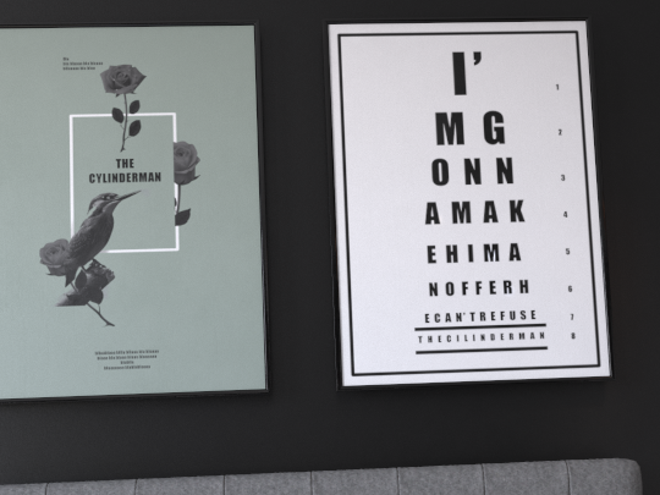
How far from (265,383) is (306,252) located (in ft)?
1.31

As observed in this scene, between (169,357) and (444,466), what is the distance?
0.81 meters

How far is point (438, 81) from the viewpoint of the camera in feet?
10.4

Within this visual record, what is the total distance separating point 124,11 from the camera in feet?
10.7

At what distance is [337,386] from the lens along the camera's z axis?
117 inches

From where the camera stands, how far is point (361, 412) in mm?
3024

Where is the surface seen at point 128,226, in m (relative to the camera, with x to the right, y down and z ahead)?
(-0.56, -0.05, 3.07)

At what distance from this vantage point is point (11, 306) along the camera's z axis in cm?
302

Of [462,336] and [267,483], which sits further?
[462,336]

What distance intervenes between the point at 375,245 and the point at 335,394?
44 centimetres

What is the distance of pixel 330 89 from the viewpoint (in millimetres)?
3167

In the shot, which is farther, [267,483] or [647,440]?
[647,440]

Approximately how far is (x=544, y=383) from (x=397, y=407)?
0.42 metres

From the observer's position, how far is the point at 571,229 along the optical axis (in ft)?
10.2

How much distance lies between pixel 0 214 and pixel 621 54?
1856 millimetres

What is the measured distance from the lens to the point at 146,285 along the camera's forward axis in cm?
304

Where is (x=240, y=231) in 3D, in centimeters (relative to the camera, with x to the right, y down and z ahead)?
(-25, -4, 308)

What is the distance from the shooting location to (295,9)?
3.27 m

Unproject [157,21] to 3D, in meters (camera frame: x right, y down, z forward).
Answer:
(-0.49, -0.64, 3.20)

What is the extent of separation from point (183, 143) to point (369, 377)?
843 millimetres
